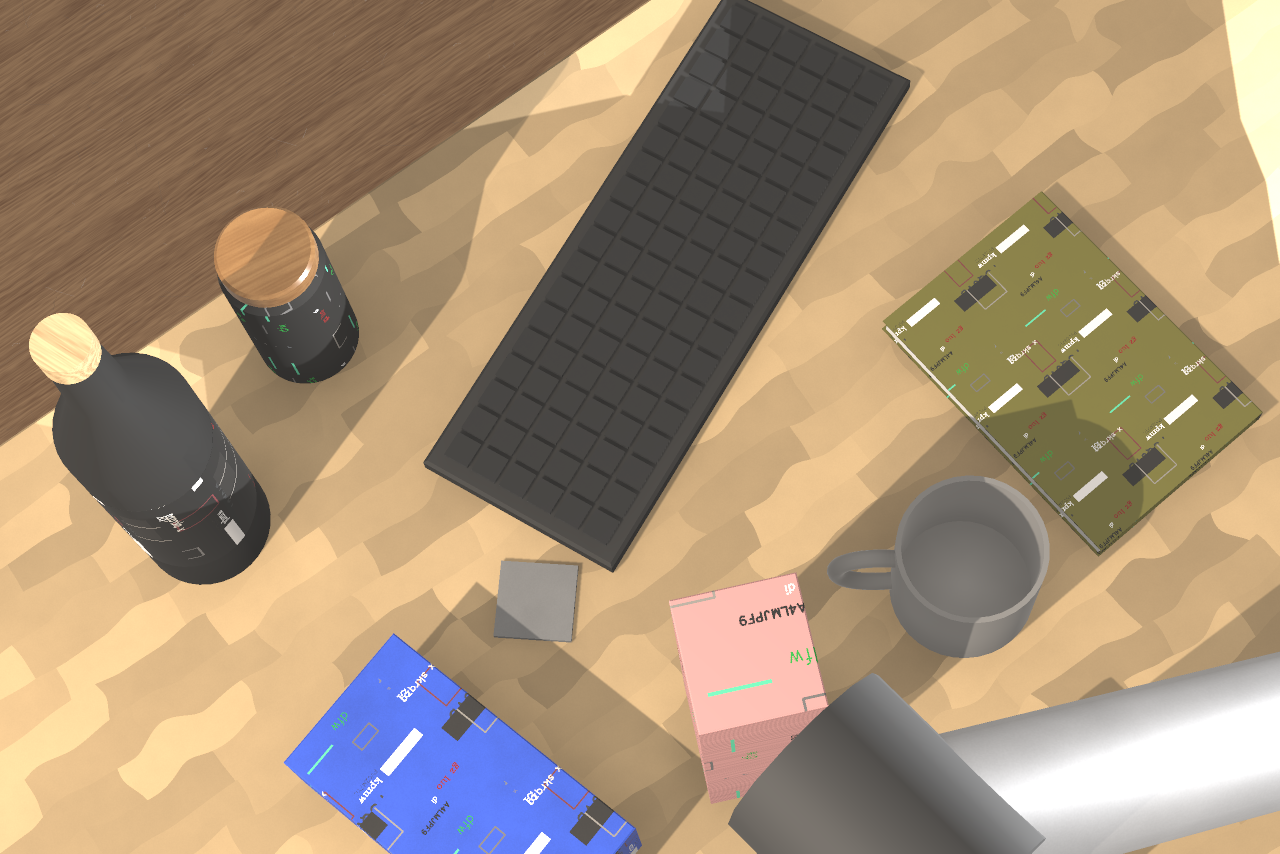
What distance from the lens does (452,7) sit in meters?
2.297

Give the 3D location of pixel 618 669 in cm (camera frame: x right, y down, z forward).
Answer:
(-1.2, 13.9, 136.0)

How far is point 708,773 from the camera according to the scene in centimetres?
124.4

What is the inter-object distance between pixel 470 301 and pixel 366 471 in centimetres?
12.3

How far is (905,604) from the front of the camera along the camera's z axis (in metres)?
1.313

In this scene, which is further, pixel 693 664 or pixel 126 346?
pixel 126 346

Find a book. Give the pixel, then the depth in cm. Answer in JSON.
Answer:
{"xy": [1071, 372], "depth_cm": 138.8}

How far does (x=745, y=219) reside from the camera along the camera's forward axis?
1427mm

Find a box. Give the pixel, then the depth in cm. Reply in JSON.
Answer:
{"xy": [446, 771], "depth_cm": 128.4}

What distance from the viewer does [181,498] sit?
4.107 ft

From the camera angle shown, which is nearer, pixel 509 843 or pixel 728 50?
pixel 509 843

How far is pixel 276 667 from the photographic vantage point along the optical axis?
4.501ft

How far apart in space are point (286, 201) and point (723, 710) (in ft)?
3.958

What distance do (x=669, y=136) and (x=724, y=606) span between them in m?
0.389

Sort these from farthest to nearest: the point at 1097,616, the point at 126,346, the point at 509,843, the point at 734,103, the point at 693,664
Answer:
the point at 126,346 > the point at 734,103 > the point at 1097,616 > the point at 509,843 > the point at 693,664

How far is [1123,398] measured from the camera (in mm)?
1381

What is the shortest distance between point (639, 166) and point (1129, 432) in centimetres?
33.4

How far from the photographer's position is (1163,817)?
2.512 feet

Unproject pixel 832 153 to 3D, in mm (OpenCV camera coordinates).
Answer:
(117, -166, 1438)
